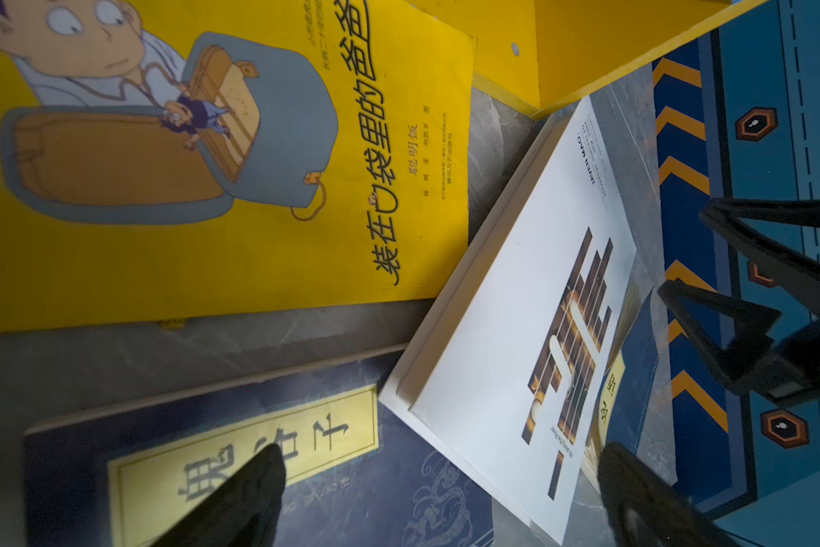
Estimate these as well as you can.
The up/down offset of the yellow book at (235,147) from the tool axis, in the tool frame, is 7.5 centimeters up.
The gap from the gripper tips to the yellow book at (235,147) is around 12.9 centimeters.
